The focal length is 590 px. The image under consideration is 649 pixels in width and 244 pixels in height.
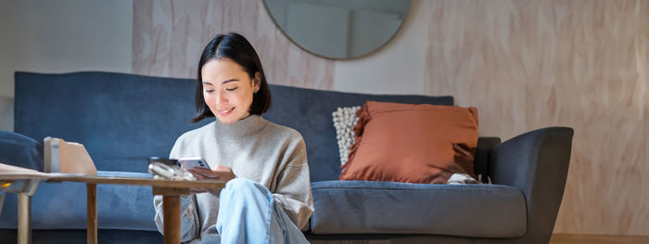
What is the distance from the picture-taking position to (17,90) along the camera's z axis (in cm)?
224

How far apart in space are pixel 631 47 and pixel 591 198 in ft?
2.65

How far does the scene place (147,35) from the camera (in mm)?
2717

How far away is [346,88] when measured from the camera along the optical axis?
2.92m

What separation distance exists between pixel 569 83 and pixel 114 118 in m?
2.21

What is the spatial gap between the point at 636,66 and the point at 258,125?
2388 millimetres

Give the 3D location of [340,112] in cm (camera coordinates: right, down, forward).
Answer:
(7, -4, 249)

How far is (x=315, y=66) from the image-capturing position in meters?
2.89

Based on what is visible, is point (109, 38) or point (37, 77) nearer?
point (37, 77)

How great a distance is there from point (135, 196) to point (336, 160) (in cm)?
91

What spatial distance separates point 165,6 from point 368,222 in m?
1.53

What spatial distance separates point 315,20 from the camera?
9.36 feet

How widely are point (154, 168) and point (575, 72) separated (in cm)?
260

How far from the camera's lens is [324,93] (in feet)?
8.35

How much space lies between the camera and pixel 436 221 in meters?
1.83

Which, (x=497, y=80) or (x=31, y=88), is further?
(x=497, y=80)

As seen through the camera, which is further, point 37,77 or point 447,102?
point 447,102

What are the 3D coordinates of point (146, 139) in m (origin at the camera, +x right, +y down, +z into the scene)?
(-0.68, 0.07, 2.26)

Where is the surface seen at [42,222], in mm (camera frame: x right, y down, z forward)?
(-833, 296, 1741)

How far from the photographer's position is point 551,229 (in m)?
1.90

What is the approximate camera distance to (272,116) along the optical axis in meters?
2.42
